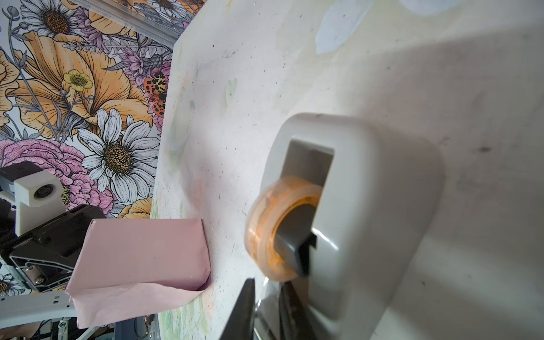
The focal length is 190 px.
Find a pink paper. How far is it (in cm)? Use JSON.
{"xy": [142, 269], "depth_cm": 21.4}
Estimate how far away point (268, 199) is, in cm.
7.4
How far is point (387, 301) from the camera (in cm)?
8.5
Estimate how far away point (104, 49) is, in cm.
63.2
